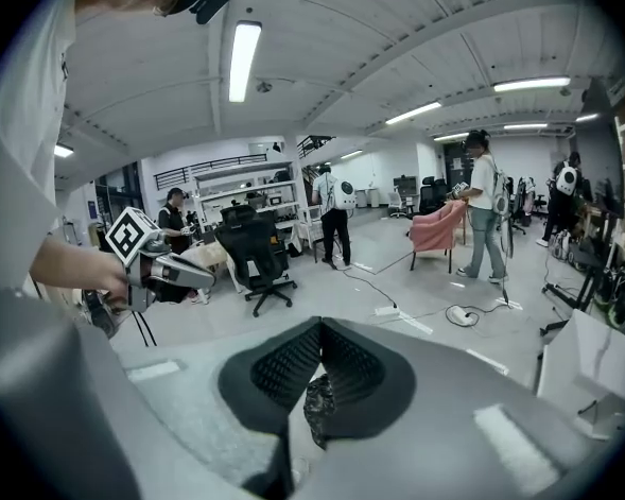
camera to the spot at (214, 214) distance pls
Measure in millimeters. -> 2671
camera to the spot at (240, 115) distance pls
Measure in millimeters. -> 2378
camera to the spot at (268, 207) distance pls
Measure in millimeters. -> 2869
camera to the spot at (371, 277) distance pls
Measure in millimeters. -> 1990
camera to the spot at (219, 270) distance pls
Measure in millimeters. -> 3186
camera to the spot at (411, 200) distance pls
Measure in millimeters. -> 4503
